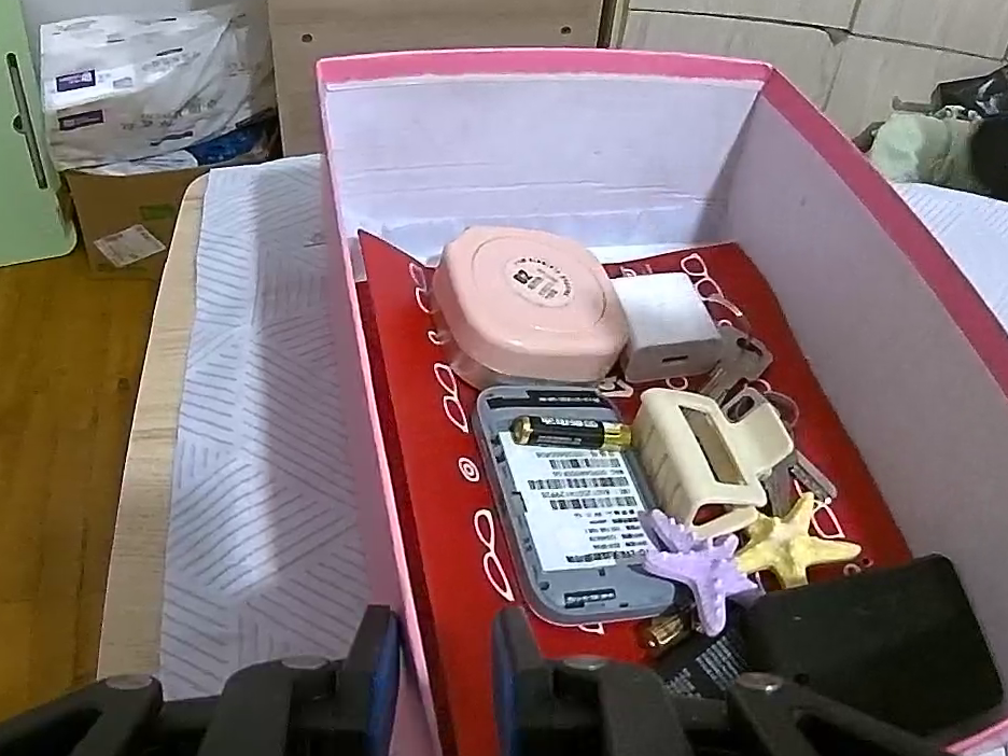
Q: Splitting the picture with one vertical line so the black block at x=876, y=657 and the purple starfish clip land on different sides, which side gets the purple starfish clip: left or right?
A: left
Q: If the photo were rotated 90 degrees clockwise, would the battery at x=563, y=430 appear below or above the black block at x=876, y=657?
A: above
Q: Measuring sideways from the purple starfish clip, which edge of the frame, left or right, could a ruler reach in the shortest distance?
A: right
Q: Would the white charger get closer to the centre if the camera's view shifted right?
A: yes
Q: Going sideways from the left border of the picture to the red liner, would the path cross the yellow starfish's horizontal position?
A: no
Q: Scanning this photo from bottom to top, which of the black block at x=876, y=657 or the red liner do you reach last?
A: the red liner
